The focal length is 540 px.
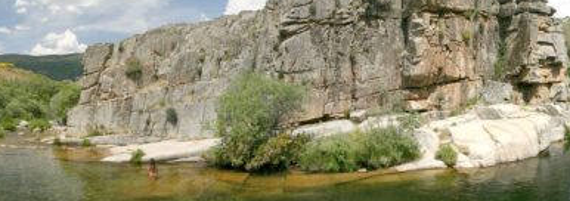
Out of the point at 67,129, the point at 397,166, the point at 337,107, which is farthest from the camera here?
the point at 67,129

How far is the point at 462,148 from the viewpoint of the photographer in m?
35.6

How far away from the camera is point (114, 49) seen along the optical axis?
60.4 meters

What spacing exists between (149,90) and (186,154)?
16795mm

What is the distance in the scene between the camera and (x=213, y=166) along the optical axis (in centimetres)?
3672

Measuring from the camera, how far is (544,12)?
5038cm

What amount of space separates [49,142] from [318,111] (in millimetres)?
29066

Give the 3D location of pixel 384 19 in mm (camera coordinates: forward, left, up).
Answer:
(45337, -7812, 6442)

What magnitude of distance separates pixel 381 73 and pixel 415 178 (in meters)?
16.1

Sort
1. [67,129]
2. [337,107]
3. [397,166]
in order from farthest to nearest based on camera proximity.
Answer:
[67,129] → [337,107] → [397,166]

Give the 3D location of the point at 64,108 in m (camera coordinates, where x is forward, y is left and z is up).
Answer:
(75.34, 32.59, -1.11)

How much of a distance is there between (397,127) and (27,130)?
178 feet

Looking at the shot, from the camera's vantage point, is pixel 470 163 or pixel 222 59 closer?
pixel 470 163

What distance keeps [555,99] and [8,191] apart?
46140mm

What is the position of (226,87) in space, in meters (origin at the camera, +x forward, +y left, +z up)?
(47.68, 5.27, 1.12)

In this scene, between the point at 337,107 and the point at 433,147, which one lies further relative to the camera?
the point at 337,107

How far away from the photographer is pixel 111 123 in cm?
5569

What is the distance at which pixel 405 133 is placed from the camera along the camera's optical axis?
35.1 meters

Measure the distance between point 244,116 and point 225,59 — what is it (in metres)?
16.2

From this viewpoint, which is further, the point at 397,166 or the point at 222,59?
the point at 222,59

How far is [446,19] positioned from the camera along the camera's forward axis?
151ft

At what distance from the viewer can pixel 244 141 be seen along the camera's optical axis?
1363 inches

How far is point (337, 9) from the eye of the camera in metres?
45.9
